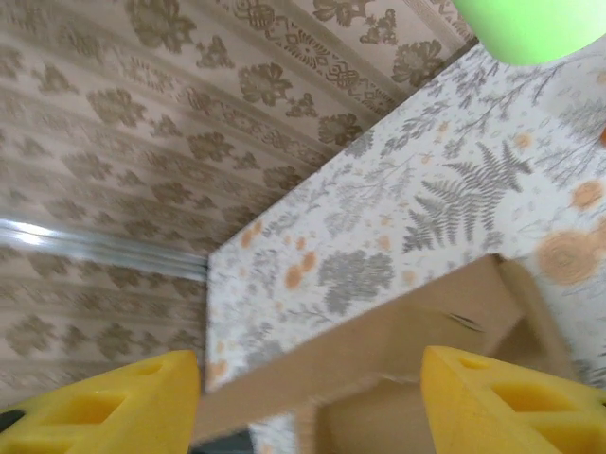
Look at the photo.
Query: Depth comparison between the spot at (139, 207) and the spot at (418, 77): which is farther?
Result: spot at (139, 207)
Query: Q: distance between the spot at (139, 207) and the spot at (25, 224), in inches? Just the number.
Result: 8.2
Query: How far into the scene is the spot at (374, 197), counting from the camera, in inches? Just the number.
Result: 19.4
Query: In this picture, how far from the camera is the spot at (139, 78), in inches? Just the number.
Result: 17.5
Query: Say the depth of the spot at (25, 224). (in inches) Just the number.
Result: 26.2
